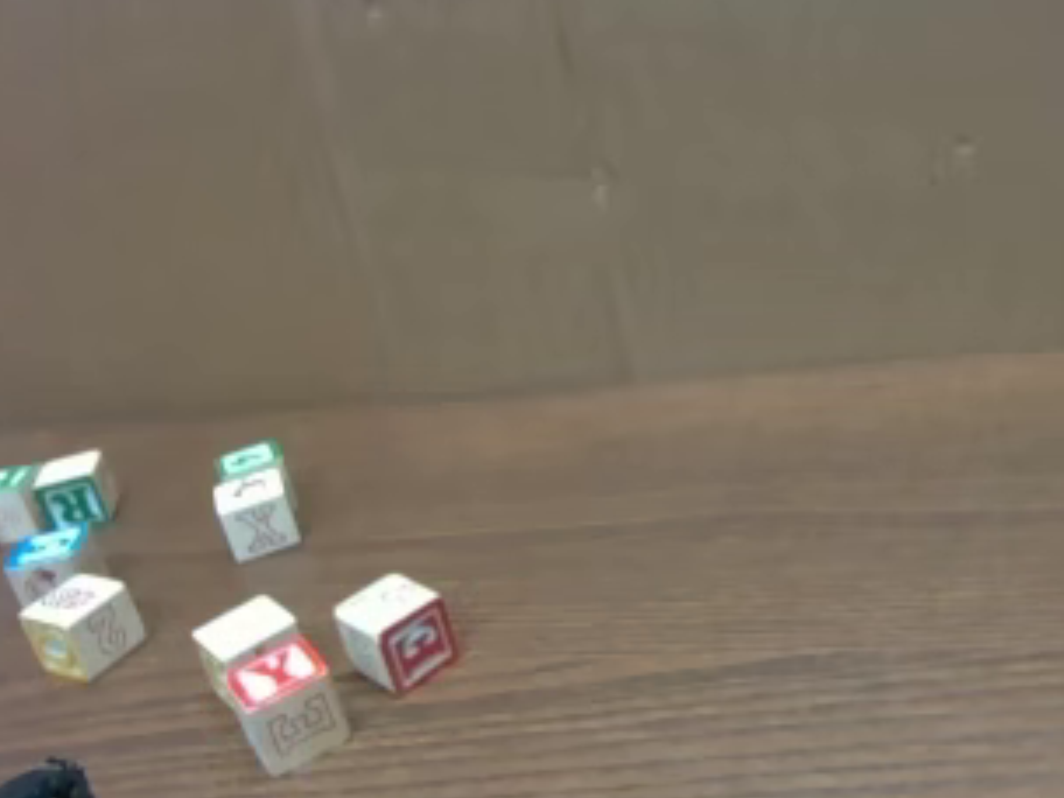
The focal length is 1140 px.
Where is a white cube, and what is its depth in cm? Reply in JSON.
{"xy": [85, 628], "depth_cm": 45.7}
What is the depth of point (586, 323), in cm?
64.6
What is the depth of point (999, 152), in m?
0.567
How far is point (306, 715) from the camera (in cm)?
39.0
